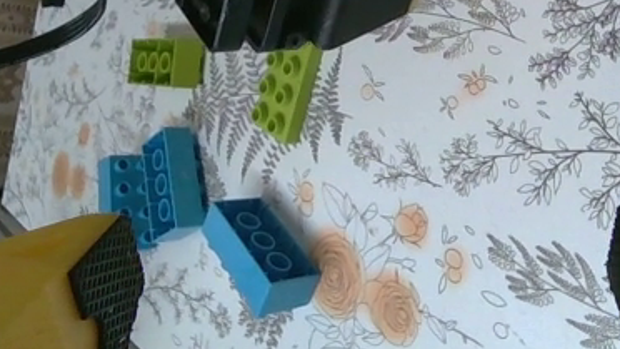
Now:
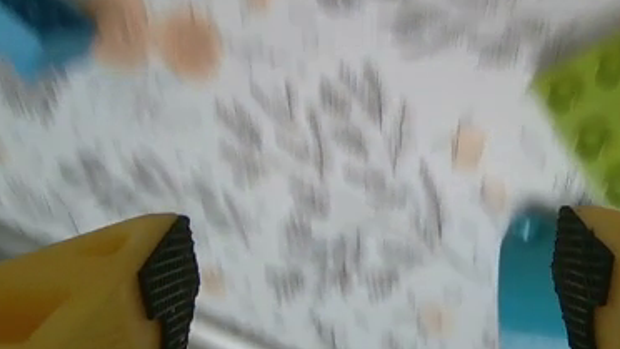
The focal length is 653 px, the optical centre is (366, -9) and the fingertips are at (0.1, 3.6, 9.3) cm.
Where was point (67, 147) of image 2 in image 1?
out of view
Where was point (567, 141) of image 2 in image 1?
out of view
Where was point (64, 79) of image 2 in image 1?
[289, 315]
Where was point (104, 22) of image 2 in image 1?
[324, 266]
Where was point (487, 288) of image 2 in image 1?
out of view
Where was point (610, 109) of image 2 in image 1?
out of view
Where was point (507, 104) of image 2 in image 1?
out of view
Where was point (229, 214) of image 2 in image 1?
out of view
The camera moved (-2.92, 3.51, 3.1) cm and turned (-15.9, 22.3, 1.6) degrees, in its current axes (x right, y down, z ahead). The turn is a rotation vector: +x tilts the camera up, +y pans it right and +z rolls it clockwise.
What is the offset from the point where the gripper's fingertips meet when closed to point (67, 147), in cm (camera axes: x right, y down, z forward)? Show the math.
Match in image 1: out of view, so can't triangulate
Estimated depth ≈ 30.2 cm
Right of the camera ≈ -14.0 cm
Down from the camera ≈ 7.3 cm
Offset = (right, down, depth) - fingertips = (-14.0, 7.3, 30.2) - (0.1, 3.6, 9.3) = (-14.1, 3.7, 20.9) cm
Between the fingers? no
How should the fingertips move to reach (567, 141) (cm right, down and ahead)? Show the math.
Match in image 1: out of view, so can't triangulate
Estimated depth ≈ 19.5 cm
Right of the camera = (x - centre x) × depth / focal length = (567 - 366) × 19.5 / 653 = 6.0 cm
Down from the camera = (y - centre y) × depth / focal length = (141 - (-9)) × 19.5 / 653 = 4.5 cm
Offset = (right, down, depth) - fingertips = (6.0, 4.5, 19.5) - (0.1, 3.6, 9.3) = (5.9, 0.9, 10.2) cm
Between the fingers? no
